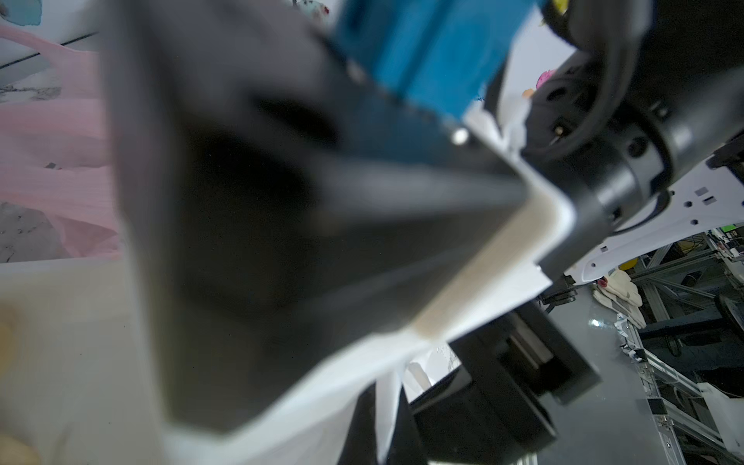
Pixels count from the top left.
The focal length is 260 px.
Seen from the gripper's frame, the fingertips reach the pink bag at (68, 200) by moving 0.178 m left, 0.037 m up and 0.082 m forward.
